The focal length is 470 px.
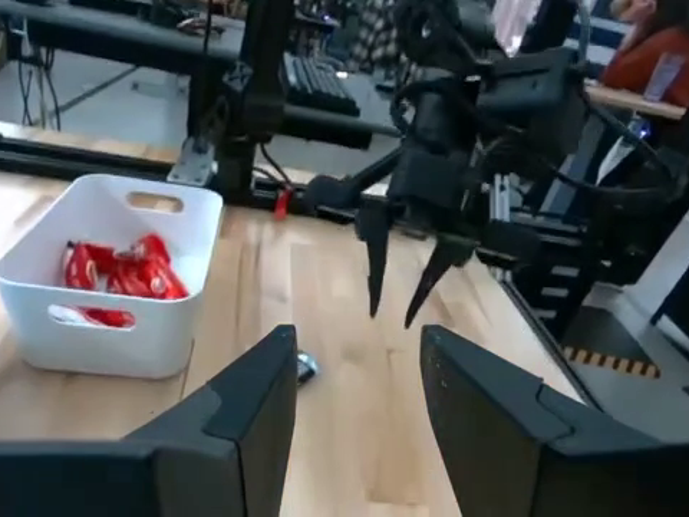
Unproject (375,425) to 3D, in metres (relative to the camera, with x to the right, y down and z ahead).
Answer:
(0.023, 0.130, 0.361)

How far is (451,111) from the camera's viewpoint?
38.2cm

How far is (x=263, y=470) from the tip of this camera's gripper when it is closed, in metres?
0.045

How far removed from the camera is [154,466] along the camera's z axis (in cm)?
3.5

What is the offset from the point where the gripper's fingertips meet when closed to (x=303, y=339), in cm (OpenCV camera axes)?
(-4.2, 5.5, 32.0)

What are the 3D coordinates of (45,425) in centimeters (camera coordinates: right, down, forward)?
(-19.7, 11.0, 29.2)

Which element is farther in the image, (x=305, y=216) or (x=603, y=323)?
(x=603, y=323)

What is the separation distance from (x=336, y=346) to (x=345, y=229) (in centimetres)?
25.2

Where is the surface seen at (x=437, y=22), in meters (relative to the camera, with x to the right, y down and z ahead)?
(0.070, -0.181, 0.360)

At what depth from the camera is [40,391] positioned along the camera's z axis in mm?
313

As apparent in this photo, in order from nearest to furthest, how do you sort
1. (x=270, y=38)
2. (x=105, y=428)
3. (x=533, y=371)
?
(x=105, y=428)
(x=533, y=371)
(x=270, y=38)

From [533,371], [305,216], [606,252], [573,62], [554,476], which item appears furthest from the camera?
[606,252]

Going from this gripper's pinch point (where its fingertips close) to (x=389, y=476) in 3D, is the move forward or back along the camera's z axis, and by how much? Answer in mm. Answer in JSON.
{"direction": "forward", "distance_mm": 215}

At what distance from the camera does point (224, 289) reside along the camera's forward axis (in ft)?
1.534

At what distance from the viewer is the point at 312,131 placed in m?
0.936

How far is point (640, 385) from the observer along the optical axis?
1925mm

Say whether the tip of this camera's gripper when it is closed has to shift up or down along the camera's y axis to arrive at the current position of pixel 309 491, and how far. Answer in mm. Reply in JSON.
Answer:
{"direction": "down", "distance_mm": 132}

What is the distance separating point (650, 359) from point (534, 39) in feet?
6.676

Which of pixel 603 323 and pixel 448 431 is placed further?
pixel 603 323

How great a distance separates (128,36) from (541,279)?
0.844 m

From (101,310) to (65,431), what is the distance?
81mm

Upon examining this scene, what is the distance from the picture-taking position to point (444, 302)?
21.39 inches

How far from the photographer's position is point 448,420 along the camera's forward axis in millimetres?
89

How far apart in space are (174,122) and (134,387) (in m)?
3.501

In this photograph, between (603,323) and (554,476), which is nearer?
(554,476)

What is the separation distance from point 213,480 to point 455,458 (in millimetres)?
53

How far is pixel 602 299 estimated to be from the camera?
8.250 feet
